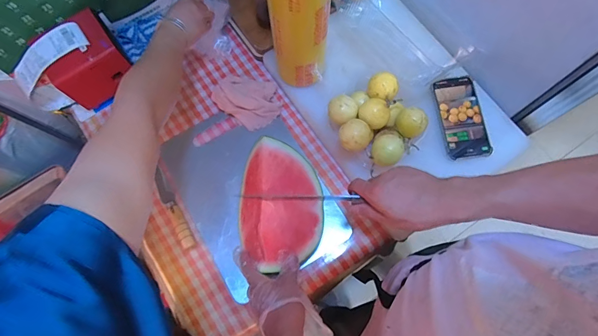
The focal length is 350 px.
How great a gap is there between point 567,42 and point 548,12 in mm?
53

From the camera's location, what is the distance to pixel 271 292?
18.02 inches

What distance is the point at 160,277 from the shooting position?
24.93 inches

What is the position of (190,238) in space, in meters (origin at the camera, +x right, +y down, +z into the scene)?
(-0.189, 0.122, 0.611)

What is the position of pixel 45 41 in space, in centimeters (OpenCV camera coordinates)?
(-44.1, -22.0, 61.0)

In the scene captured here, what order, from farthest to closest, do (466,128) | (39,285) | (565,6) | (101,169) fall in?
1. (466,128)
2. (565,6)
3. (101,169)
4. (39,285)

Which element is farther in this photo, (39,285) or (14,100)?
(14,100)

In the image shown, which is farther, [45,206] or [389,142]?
[389,142]

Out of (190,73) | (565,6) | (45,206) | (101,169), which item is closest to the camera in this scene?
(45,206)

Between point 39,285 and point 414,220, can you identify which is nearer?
point 39,285

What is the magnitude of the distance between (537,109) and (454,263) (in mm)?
387

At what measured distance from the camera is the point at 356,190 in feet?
1.599

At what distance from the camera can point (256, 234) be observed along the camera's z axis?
1.737 feet

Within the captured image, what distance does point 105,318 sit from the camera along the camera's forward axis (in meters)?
0.288

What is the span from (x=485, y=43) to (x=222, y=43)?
1.627ft

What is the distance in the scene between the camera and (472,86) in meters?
0.646

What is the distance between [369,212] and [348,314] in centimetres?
99.2

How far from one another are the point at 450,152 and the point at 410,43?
239mm

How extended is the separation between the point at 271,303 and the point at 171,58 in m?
0.403

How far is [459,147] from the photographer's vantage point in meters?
0.620

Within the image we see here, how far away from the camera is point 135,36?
28.45 inches

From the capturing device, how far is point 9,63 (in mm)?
654

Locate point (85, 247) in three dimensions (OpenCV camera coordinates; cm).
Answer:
(-18.1, 6.7, 29.8)
